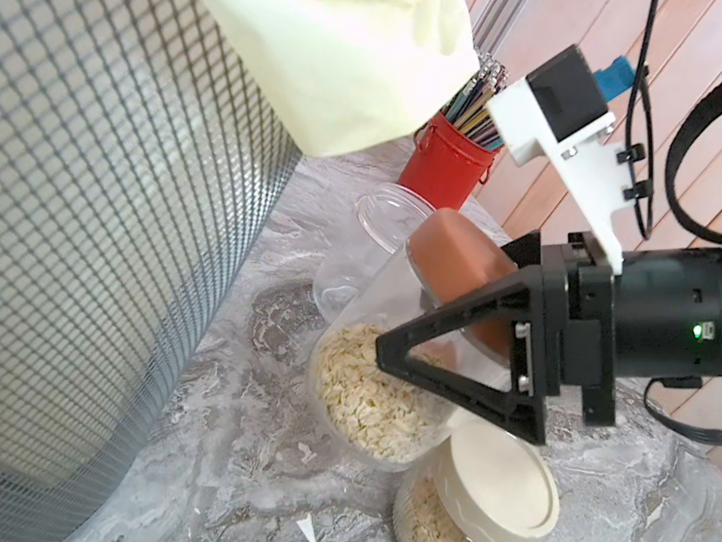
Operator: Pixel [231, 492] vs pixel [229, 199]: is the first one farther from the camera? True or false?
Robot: true
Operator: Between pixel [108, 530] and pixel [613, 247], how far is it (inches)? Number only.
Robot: 10.1
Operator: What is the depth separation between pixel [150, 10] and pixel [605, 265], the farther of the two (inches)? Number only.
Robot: 4.2
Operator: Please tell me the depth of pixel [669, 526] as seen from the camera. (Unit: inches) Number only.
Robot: 18.0
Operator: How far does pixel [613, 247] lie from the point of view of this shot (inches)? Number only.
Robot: 7.9
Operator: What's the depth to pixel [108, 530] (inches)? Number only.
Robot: 10.5
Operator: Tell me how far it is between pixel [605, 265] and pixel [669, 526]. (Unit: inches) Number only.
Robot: 15.5
